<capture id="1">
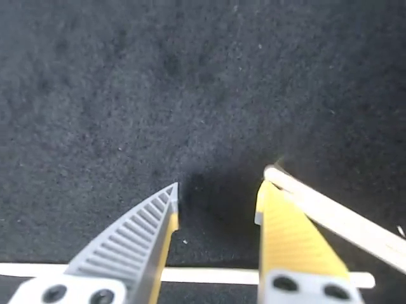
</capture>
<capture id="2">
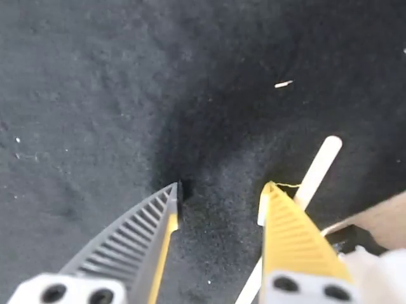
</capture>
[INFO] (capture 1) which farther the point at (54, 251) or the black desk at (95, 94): The point at (54, 251)
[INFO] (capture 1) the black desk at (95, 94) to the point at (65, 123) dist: 2.0 cm
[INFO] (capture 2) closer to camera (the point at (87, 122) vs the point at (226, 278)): The point at (87, 122)
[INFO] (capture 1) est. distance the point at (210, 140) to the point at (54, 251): 9.9 cm
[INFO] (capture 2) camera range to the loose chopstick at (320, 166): 11.8 cm
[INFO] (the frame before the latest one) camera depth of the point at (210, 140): 12.3 cm
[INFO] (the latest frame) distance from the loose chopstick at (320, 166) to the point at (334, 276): 4.9 cm
